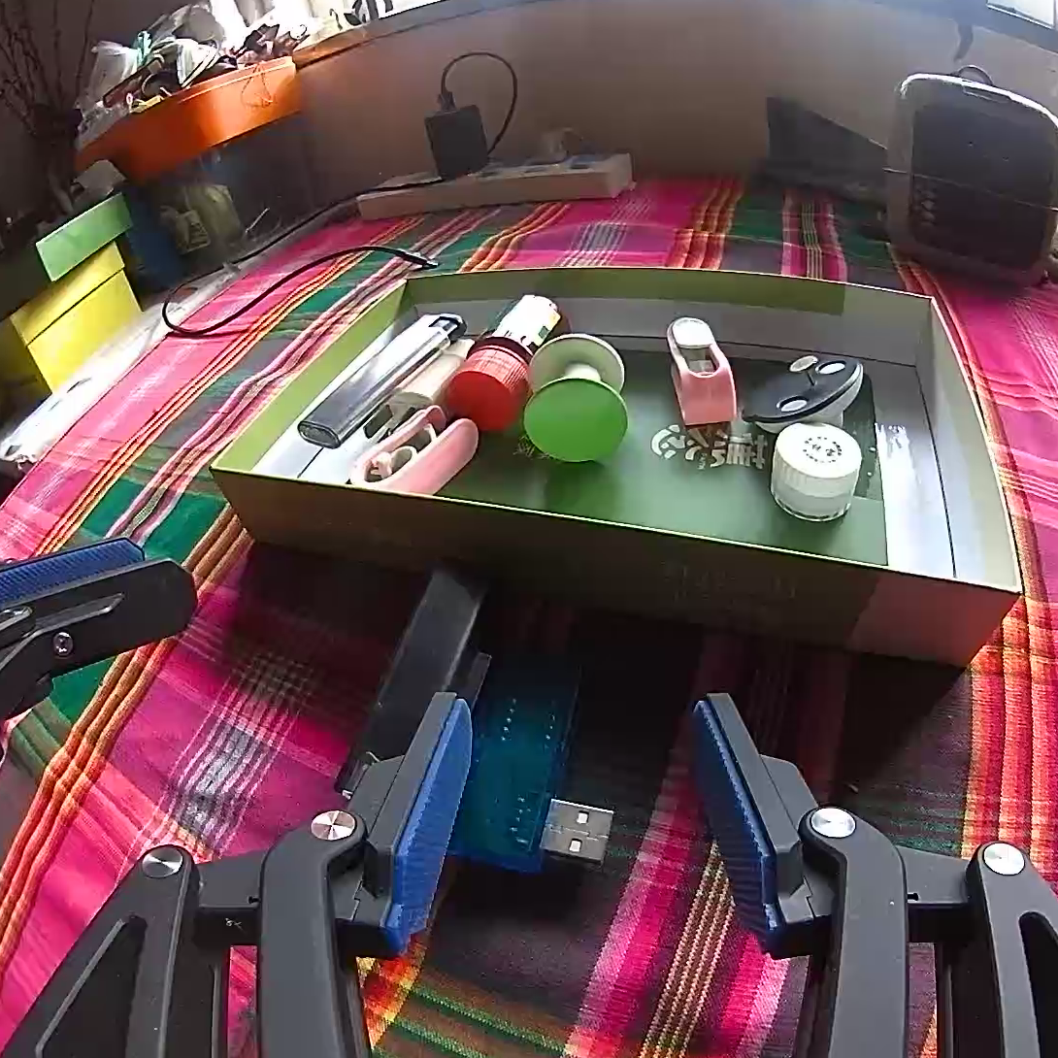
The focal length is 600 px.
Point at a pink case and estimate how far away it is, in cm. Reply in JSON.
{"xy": [425, 453], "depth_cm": 18.9}
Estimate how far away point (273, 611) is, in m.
0.180
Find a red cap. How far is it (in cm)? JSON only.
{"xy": [490, 388], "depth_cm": 20.2}
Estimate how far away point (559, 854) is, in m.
0.118
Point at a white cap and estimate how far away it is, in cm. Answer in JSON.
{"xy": [813, 453], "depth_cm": 16.6}
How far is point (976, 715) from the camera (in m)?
0.127
